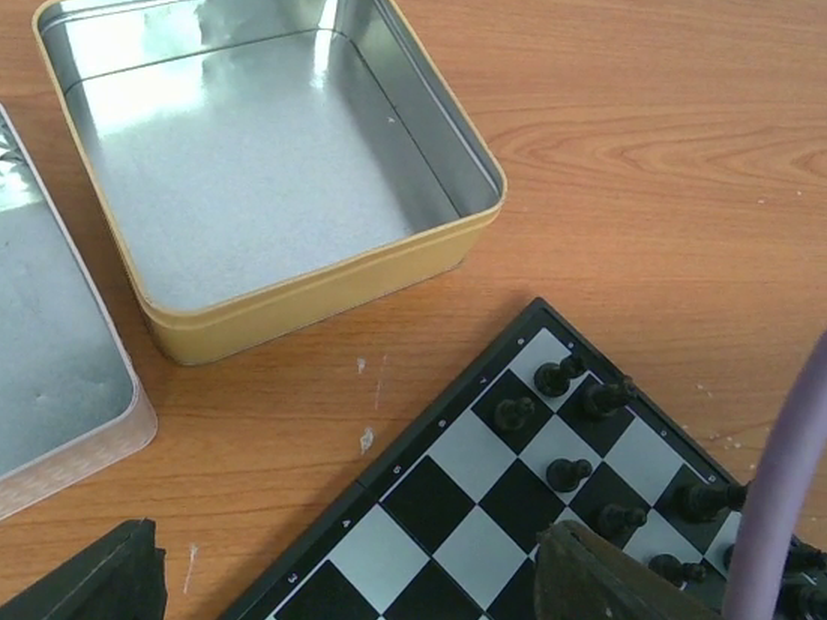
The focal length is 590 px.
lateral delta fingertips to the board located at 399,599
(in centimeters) Approximately 2.1 cm right.
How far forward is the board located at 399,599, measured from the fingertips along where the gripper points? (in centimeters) The board located at 399,599: 10.7 cm.
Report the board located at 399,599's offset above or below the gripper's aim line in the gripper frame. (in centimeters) It's 12.8 cm down.
